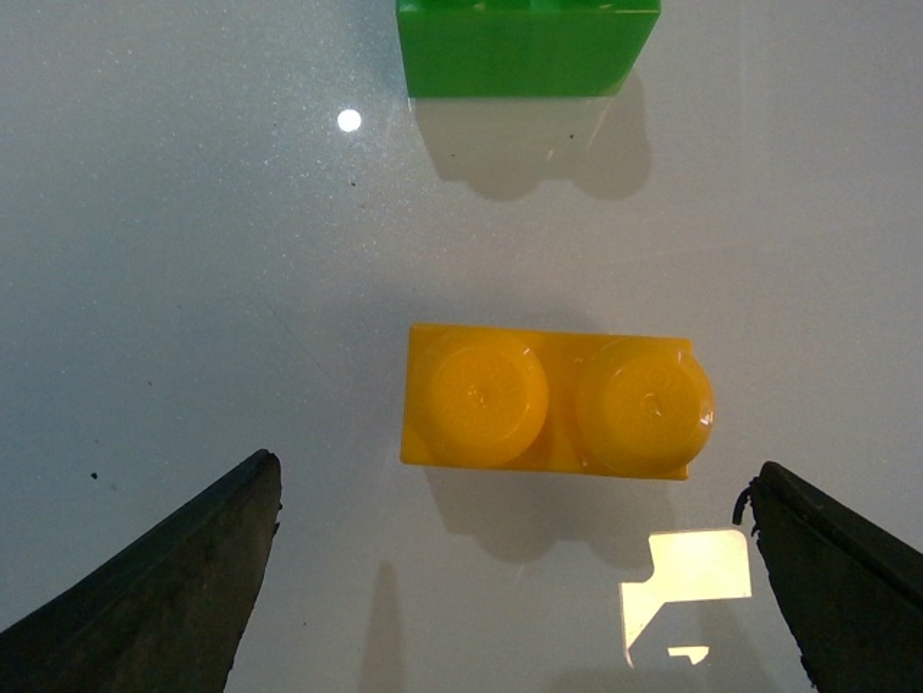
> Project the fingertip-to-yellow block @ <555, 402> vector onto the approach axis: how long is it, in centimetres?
~1.8 centimeters
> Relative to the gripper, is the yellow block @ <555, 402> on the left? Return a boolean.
false
